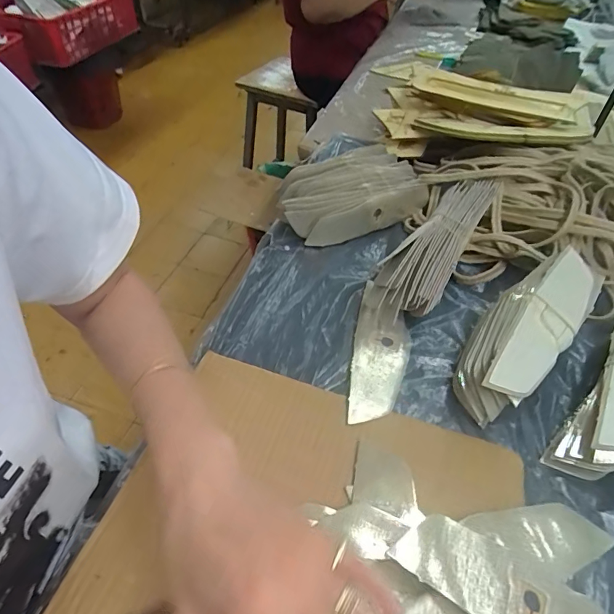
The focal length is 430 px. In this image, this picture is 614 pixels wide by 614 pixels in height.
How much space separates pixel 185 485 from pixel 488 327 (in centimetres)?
29.2

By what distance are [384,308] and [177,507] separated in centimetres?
26.8

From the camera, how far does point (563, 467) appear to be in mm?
345

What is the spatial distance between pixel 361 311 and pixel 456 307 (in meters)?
0.104

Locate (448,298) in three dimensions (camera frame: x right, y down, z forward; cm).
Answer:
(15.5, -0.9, 47.4)

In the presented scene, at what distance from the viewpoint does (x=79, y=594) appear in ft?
0.908

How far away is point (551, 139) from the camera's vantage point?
21.97 inches

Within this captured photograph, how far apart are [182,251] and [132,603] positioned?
163.8cm

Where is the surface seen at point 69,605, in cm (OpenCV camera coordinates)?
(-14.9, 18.8, 27.3)

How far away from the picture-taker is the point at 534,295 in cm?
38.9

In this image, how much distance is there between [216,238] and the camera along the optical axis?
5.331 feet

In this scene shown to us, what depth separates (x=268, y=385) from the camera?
1.260 feet

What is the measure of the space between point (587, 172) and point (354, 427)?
0.396 m

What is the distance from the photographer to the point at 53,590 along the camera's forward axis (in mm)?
280

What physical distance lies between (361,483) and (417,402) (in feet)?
0.305

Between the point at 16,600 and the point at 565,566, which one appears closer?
the point at 16,600

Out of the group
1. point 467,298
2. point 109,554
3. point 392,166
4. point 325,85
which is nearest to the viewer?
point 109,554

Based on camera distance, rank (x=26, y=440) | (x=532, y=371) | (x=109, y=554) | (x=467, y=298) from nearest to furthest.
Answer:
(x=26, y=440) → (x=109, y=554) → (x=532, y=371) → (x=467, y=298)

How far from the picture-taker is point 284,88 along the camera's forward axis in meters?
1.339

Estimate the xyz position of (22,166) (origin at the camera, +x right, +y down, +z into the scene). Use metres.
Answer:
(-0.157, -0.078, 0.240)

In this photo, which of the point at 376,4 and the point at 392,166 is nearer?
the point at 392,166

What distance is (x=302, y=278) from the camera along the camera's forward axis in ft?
1.601

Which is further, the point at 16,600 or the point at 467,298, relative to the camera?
the point at 467,298
